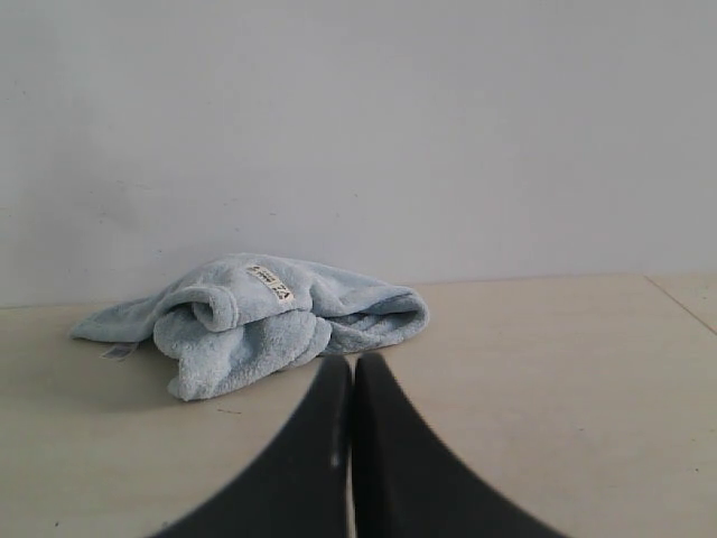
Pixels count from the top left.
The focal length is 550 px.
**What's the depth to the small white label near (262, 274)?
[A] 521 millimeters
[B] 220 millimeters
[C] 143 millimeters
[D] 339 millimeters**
[A]

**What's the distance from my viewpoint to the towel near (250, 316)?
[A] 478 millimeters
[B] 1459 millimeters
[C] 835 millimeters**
[A]

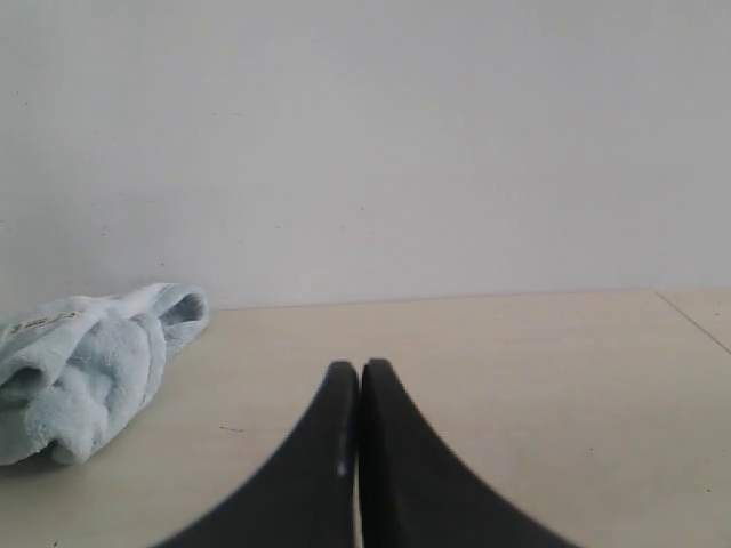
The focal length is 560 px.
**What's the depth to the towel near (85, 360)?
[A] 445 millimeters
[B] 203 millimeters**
[A]

